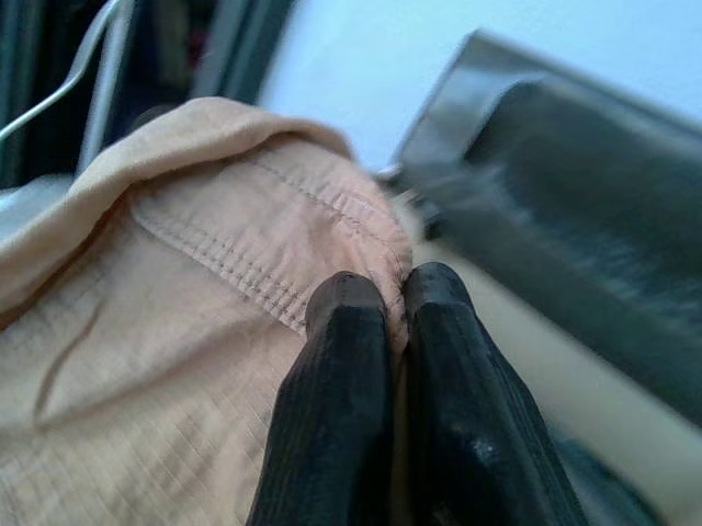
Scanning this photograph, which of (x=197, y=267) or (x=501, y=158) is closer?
(x=197, y=267)

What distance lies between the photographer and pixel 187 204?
0.382 ft

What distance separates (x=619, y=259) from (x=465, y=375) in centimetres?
30.1

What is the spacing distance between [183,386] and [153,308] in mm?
22

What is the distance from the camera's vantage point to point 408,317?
8.1cm

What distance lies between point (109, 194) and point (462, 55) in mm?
315

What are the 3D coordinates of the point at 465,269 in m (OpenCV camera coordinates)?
(0.088, 0.011, 0.352)

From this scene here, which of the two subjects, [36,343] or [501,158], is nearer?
[36,343]

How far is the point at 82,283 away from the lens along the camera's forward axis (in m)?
0.12

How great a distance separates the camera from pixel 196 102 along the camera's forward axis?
128 millimetres

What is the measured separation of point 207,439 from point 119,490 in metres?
0.02

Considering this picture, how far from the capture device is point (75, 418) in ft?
0.34

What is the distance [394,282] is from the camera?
9.2 cm

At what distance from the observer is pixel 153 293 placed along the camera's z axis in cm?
11.1

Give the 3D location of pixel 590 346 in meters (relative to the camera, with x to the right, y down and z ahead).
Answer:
(0.165, 0.064, 0.313)

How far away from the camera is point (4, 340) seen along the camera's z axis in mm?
119

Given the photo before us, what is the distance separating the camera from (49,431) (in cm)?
10.3

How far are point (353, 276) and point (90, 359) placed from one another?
70 millimetres

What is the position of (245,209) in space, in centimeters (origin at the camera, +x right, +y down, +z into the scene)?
(-2.8, -1.2, 11.4)

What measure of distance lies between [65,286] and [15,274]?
0.01 meters
